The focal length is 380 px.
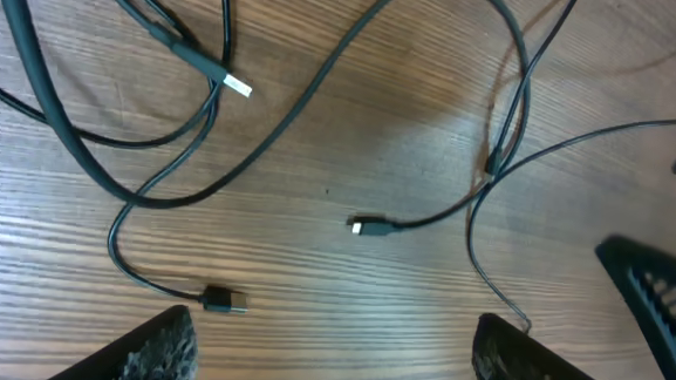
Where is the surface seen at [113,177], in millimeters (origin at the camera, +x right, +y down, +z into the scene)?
(-115, -6, 193)

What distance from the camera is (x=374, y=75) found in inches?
8.72

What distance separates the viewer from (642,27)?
285 mm

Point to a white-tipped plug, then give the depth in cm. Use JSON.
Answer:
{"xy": [236, 87], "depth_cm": 19.3}

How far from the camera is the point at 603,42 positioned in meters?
0.277

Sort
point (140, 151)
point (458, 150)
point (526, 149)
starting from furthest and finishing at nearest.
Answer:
point (526, 149) > point (458, 150) > point (140, 151)

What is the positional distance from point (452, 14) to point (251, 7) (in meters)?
0.117

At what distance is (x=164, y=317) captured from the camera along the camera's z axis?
3.27 inches

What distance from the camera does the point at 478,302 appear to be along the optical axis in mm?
368

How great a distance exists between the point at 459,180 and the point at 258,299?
17.0 centimetres

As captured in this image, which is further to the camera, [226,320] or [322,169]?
[226,320]

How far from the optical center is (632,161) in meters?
0.359

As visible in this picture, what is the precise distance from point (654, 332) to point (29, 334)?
317mm

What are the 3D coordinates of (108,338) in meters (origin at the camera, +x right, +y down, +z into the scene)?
(-0.143, 0.092, 0.234)

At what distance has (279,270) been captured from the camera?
0.260m

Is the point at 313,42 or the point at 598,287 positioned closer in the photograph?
the point at 313,42

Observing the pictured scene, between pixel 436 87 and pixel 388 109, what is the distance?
0.115 feet

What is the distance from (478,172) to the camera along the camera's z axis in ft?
0.947
